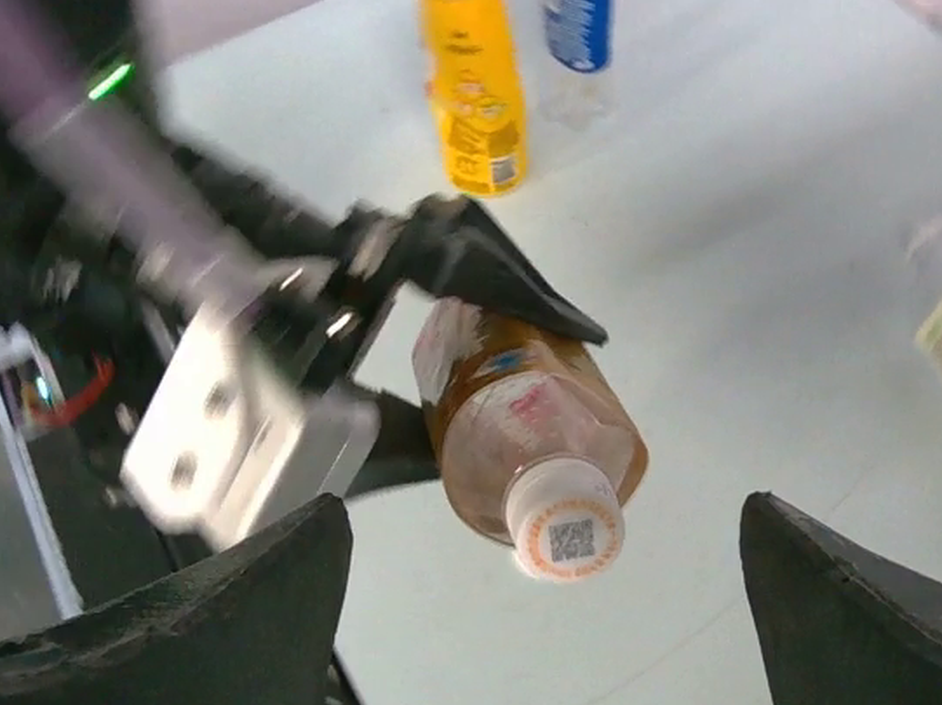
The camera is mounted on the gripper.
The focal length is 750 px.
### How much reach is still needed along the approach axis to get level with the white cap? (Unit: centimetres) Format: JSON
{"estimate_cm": 2.5}

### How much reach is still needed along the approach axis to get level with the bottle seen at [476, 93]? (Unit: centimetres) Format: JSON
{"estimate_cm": 40.5}

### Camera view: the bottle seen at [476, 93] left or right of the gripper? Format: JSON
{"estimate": "left"}

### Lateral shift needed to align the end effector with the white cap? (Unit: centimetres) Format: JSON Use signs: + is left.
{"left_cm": -0.5}

